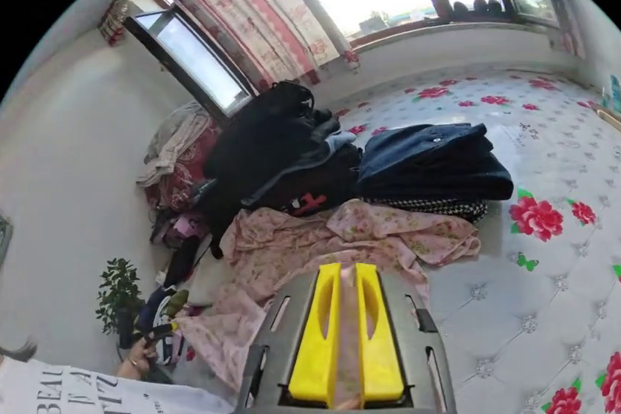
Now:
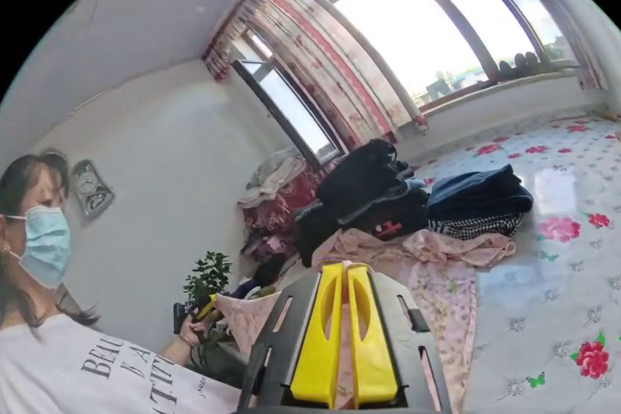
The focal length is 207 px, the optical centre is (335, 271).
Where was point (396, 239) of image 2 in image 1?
[319, 215]
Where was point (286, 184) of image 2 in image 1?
[186, 149]
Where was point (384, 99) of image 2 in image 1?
[306, 33]
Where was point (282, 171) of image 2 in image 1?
[181, 133]
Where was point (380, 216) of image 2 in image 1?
[296, 189]
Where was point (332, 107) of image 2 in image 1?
[240, 47]
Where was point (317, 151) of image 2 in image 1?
[222, 102]
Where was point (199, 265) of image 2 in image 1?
[105, 277]
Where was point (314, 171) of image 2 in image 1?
[221, 125]
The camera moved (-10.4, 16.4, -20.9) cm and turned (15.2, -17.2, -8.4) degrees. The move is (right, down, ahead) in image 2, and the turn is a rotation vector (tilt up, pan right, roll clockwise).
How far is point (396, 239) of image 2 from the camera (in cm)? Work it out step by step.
Same point in image 1: (319, 215)
Lens distortion: small
Without the rotation = (319, 215) rotated by (-15.2, 17.2, 8.4) degrees = (386, 274)
Parallax in y = 274 - 239 = 35 px
Pixels from centre = 274 - 271 = 3 px
Depth = (focal length * move down - pixels from centre * move ahead) / parallax = (207 * 16.4 - 3 * (-20.9)) / 35 = (3394.8 - (-62.7)) / 35 = 3457.5 / 35 = 98.8 cm
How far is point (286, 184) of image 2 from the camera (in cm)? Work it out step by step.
Same point in image 1: (186, 149)
Lens distortion: too large to triangulate
Depth by eye: about 181.1 cm
